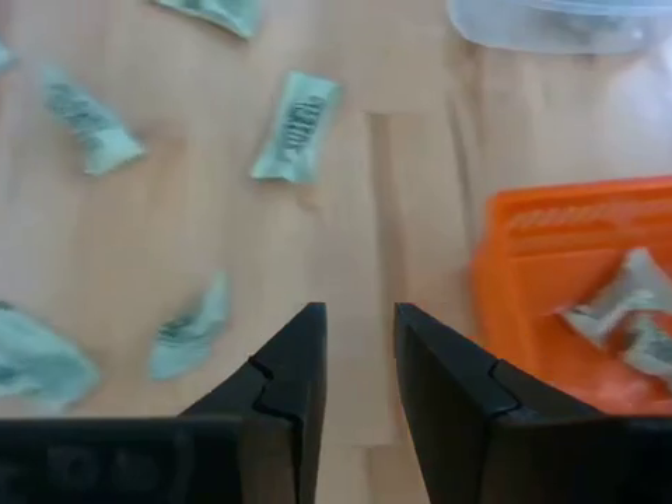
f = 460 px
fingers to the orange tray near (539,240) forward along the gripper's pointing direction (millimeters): 90
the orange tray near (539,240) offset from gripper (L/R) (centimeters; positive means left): -8
